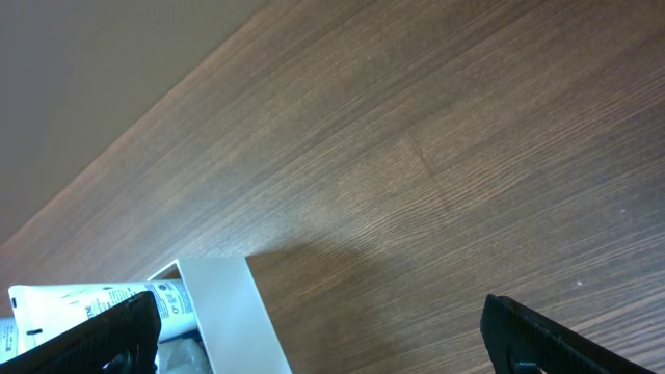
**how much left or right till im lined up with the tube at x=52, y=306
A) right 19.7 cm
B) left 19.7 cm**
B)

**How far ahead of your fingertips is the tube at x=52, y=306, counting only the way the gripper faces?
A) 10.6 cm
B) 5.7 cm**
A)

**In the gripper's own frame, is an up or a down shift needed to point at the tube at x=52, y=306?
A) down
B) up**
A)

